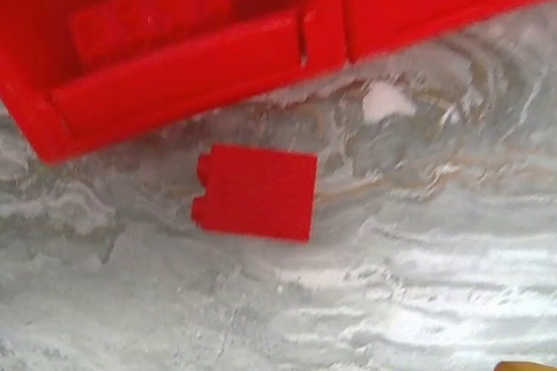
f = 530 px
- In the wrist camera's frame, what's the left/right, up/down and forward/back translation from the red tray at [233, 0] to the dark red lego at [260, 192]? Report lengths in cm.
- right 0.8 centimetres / down 8.3 centimetres / back 3.9 centimetres
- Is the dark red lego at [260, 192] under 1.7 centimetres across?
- no
